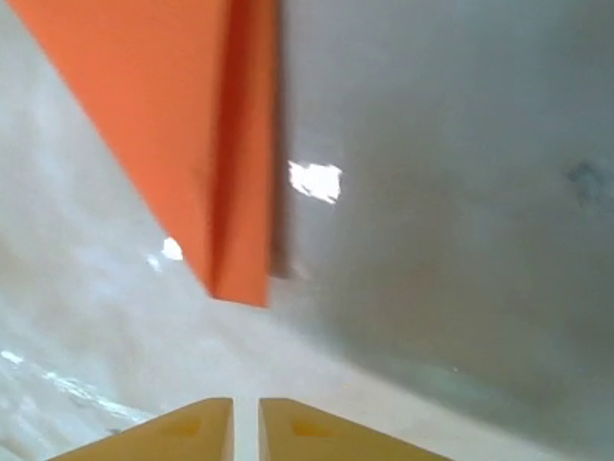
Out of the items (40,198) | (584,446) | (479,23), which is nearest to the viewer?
(479,23)

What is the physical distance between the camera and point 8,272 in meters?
0.136

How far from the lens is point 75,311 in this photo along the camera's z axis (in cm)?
13.0

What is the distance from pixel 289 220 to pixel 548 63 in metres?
0.042

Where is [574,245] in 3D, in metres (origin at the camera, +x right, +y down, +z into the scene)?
(0.032, 0.002, 0.076)

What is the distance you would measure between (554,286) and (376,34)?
38 mm

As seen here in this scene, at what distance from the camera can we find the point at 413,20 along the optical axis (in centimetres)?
7.0

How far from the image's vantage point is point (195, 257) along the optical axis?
0.335 ft

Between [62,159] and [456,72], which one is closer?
[456,72]

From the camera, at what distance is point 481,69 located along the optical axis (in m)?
0.070

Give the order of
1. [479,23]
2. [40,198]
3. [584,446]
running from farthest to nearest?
[40,198] → [584,446] → [479,23]

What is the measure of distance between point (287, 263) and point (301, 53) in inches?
1.33

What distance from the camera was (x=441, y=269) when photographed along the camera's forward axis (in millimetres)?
85

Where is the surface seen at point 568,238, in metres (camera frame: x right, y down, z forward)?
(0.031, 0.001, 0.075)

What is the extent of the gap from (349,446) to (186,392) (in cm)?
5.9

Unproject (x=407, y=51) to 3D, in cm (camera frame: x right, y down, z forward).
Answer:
(1.2, -2.1, 7.2)

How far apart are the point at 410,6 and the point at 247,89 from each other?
0.025 m

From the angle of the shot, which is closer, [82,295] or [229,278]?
[229,278]

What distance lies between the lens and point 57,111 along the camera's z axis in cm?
10.3

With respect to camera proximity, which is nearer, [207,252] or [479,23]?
[479,23]

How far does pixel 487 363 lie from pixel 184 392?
0.064 m

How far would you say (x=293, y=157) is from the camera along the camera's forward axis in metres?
0.086

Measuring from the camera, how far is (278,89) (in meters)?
0.082
